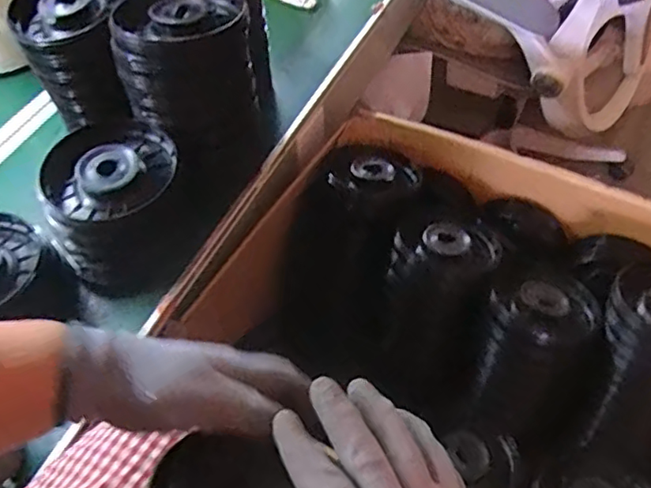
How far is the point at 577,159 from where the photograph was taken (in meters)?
1.49

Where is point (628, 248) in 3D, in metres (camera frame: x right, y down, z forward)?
(0.403, 0.006, 0.781)

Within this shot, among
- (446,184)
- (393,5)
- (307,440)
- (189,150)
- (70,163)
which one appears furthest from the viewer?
(393,5)

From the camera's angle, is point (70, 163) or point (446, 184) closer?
point (70, 163)

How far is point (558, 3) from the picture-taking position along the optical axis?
3.282 feet

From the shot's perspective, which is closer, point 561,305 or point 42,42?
point 42,42

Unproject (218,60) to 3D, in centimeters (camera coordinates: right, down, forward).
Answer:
(-11.1, -19.1, 60.6)

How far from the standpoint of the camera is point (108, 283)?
0.61m

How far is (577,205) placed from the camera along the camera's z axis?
2.588 ft

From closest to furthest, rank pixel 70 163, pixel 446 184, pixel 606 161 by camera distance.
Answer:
pixel 70 163
pixel 446 184
pixel 606 161

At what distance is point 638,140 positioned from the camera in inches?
60.73

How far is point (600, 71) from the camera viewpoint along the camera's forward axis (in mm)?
1156

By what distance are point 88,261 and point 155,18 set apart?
0.823ft

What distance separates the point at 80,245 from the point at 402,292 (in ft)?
1.28

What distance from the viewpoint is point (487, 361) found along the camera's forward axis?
744 mm

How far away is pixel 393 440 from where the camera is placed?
32.6 centimetres

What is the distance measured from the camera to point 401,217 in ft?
2.56

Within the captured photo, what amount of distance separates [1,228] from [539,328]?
2.028 feet

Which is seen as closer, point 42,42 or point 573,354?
point 42,42

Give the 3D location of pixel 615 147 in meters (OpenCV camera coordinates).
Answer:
(0.757, -0.252, 1.527)

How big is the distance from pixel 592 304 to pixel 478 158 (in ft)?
0.80

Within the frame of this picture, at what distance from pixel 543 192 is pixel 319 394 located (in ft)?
1.92

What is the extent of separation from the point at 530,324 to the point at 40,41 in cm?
64.3
